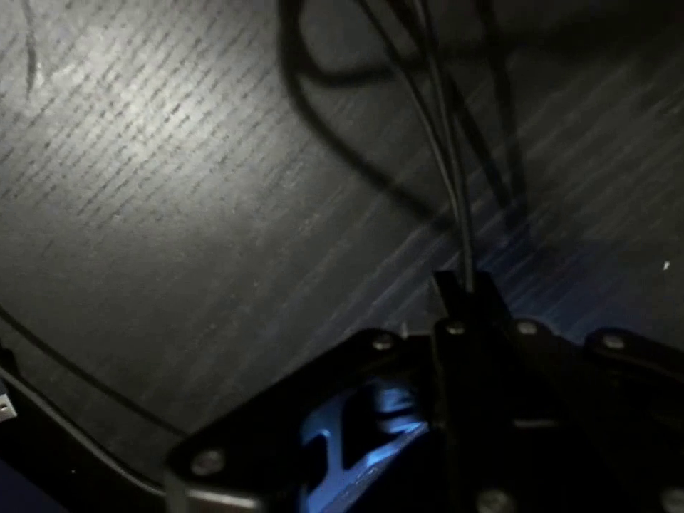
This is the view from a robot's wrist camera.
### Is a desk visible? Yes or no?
yes

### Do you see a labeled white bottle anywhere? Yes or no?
no

